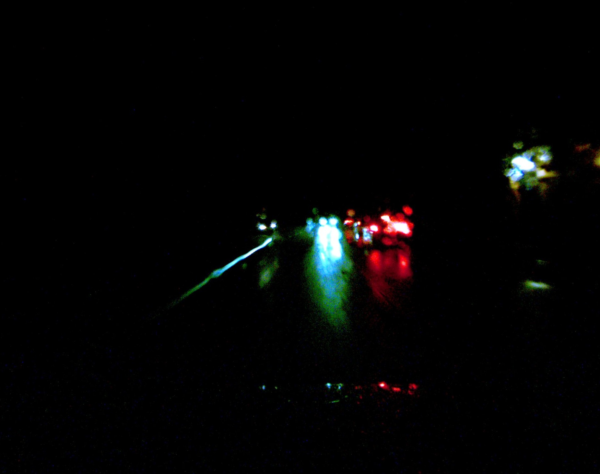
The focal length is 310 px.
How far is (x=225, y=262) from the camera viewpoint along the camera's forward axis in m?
11.9

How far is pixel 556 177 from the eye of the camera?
17.6 meters

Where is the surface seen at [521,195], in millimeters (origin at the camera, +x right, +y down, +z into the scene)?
(18583, -3457, 26362)

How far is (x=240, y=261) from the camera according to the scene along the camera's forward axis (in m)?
13.1

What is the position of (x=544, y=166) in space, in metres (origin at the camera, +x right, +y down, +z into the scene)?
(14.82, -4.25, 18.94)

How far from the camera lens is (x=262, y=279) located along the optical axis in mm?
9067

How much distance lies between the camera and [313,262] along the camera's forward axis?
11.7 meters

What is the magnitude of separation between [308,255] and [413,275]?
614cm

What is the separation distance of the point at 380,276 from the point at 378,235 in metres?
7.69

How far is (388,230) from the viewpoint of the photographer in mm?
15721

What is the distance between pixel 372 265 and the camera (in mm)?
10354

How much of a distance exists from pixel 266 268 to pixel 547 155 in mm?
18078

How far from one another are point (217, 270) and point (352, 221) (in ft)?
84.4

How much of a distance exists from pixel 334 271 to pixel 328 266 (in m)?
1.01

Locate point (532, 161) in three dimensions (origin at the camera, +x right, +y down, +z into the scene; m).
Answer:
(16.11, -5.19, 21.67)

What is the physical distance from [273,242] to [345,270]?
13139mm

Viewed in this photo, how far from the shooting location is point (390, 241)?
1574 centimetres

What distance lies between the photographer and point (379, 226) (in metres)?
15.9
